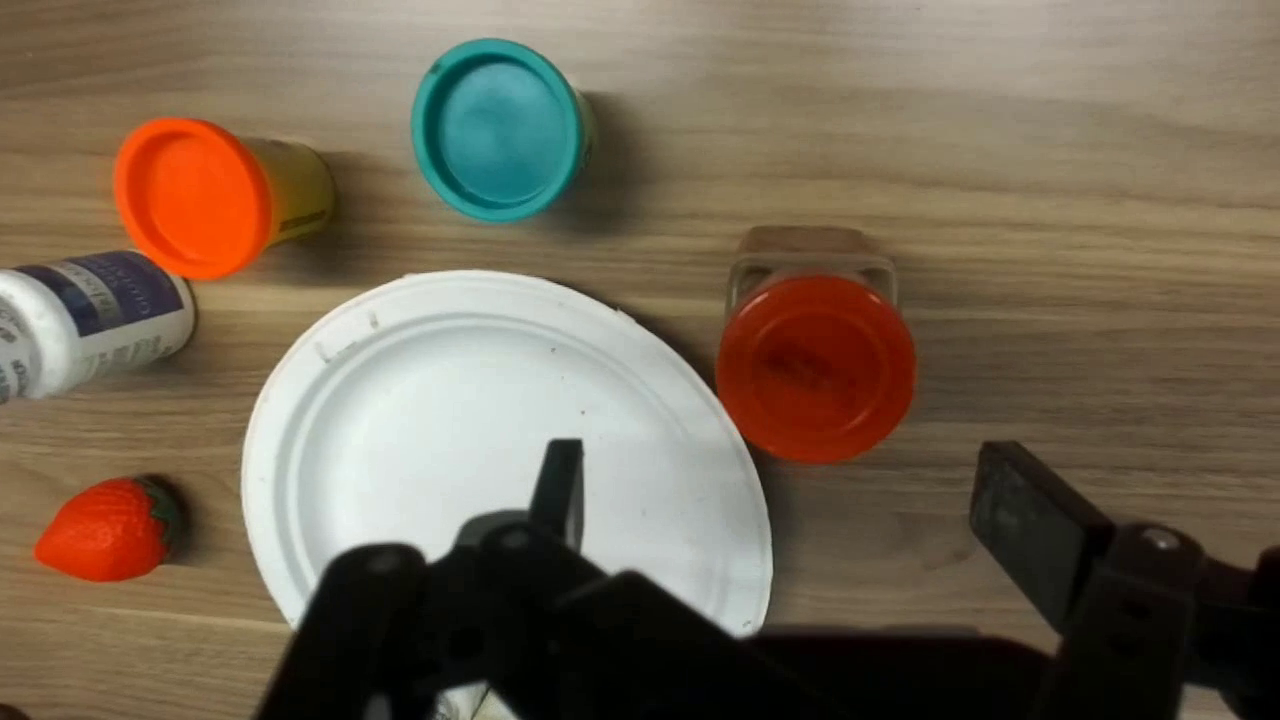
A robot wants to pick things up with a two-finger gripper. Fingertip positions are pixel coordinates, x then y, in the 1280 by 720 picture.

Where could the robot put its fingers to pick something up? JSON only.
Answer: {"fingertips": [[224, 89], [273, 293]]}

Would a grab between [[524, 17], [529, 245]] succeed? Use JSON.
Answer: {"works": true}

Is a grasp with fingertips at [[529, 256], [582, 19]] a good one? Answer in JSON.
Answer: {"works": true}

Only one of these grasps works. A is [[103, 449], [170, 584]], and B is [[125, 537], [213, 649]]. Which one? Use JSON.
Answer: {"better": "A", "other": "finger_hits_object"}

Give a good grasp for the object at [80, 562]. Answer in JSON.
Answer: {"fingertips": [[94, 457], [184, 576]]}

